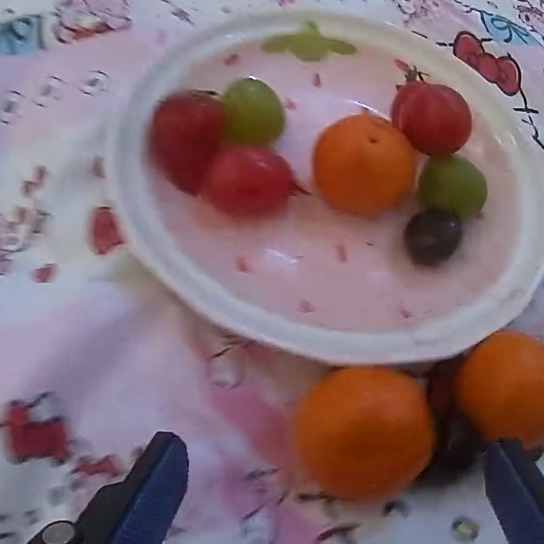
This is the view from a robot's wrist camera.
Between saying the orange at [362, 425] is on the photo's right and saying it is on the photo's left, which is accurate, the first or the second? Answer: the first
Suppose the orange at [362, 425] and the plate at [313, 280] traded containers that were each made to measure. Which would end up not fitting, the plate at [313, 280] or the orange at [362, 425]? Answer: the plate
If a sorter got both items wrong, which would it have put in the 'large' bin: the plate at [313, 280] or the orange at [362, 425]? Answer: the orange
